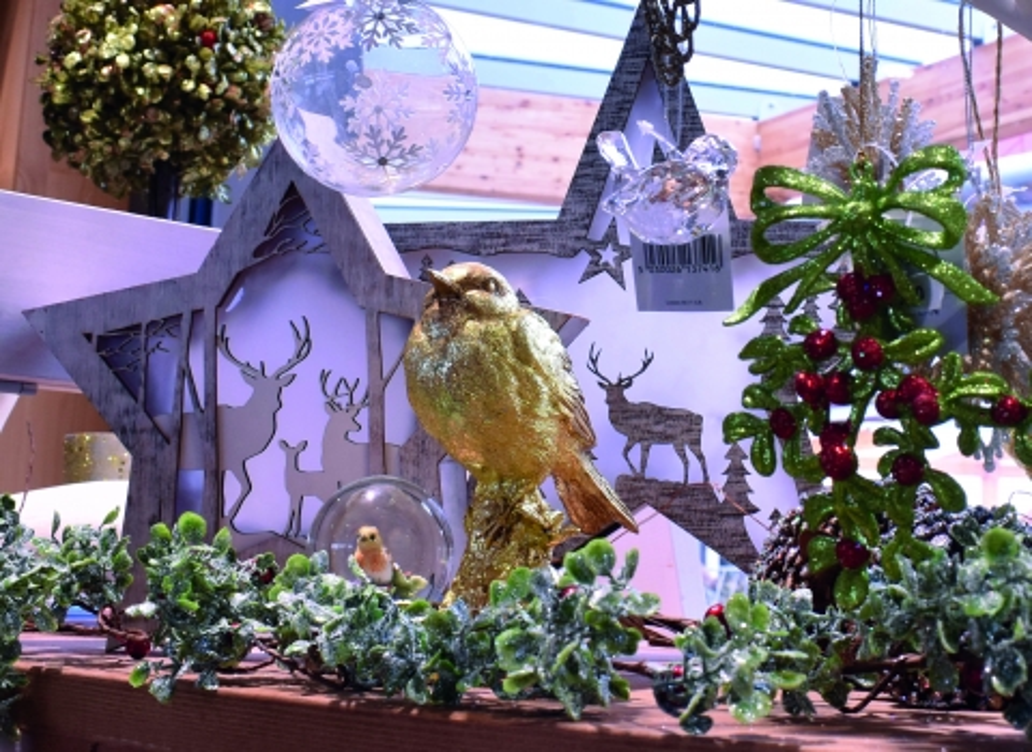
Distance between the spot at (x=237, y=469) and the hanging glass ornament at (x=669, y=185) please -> 268 millimeters
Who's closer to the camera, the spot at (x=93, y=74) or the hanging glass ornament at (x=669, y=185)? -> The hanging glass ornament at (x=669, y=185)
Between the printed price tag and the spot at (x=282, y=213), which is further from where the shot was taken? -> The spot at (x=282, y=213)
